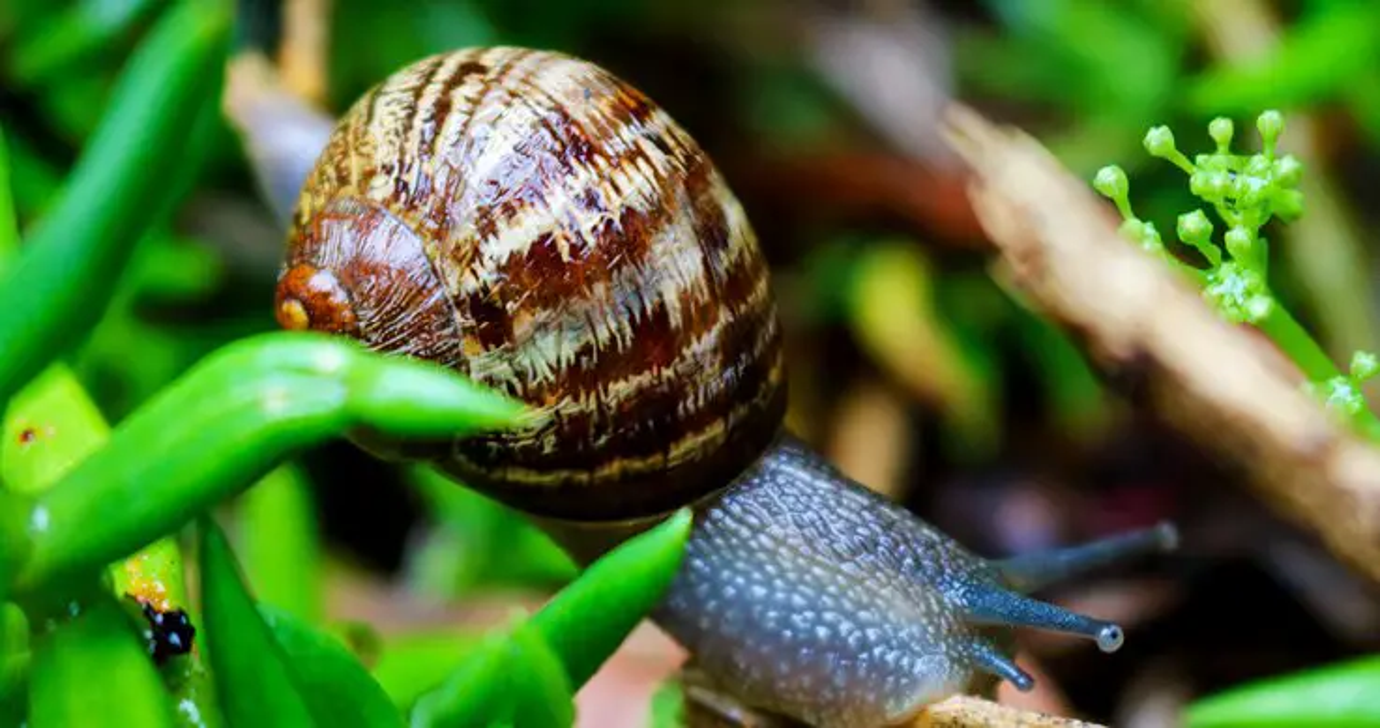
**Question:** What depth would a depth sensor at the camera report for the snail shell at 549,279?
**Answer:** That's 0.139 m.

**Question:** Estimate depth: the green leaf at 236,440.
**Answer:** Depth: 0.100 m.

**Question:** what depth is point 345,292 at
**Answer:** 0.141 m from the camera.

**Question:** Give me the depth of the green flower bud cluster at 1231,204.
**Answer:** Its depth is about 0.118 m.

